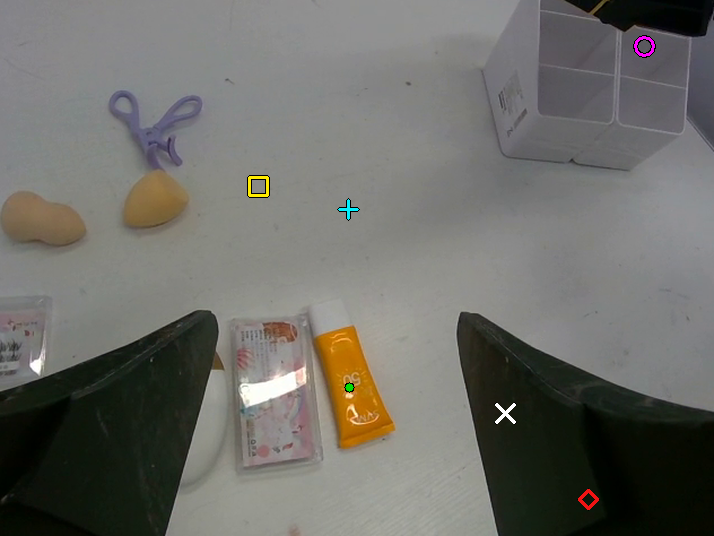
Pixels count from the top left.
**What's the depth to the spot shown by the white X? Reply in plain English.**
The z-distance from the camera to the spot shown by the white X is 10.5 centimeters.

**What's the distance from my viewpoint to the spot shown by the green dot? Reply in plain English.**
Along the camera's viewing axis, the spot shown by the green dot is 35.1 centimeters out.

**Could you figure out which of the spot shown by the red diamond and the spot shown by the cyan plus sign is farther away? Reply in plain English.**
Depth comparison of the spot shown by the red diamond and the spot shown by the cyan plus sign: the farther is the spot shown by the cyan plus sign.

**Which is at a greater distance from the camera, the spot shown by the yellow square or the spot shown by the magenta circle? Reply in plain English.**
Of the spot shown by the yellow square and the spot shown by the magenta circle, the one with the larger depth is the spot shown by the magenta circle.

